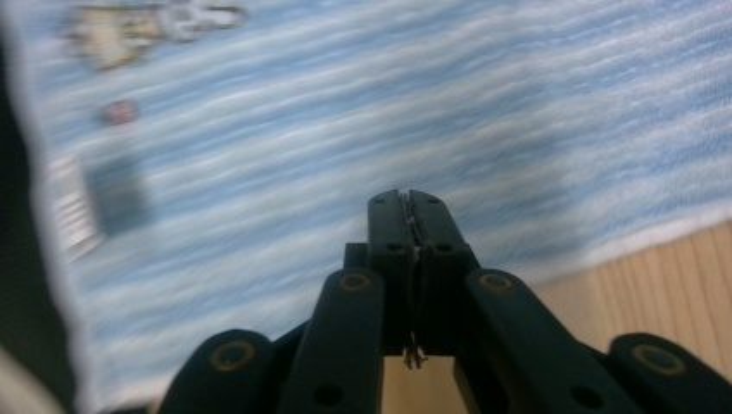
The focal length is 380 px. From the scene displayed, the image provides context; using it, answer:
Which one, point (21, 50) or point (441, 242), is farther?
point (21, 50)

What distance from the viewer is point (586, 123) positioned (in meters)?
0.139

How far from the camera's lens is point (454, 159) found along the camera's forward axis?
0.450 ft

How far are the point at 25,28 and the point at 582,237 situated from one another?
0.213 m

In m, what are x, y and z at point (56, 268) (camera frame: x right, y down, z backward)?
(-0.109, 0.022, -0.131)

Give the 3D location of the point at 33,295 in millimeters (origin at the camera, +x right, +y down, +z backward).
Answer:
(-117, 31, -131)

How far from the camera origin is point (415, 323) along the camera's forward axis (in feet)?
0.270

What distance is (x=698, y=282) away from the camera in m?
0.142

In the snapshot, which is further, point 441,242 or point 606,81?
point 606,81

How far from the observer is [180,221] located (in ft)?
0.436

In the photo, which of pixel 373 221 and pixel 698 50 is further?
pixel 698 50

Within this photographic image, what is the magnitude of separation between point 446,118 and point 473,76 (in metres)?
0.018

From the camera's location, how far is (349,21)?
0.135 metres

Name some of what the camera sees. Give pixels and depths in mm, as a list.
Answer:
- sewn label (75, 207): 132 mm

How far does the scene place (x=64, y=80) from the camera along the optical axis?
0.430 feet

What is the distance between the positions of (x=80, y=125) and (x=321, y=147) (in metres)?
0.086

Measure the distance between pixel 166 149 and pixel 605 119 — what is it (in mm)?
161

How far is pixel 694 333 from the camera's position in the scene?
0.465 ft
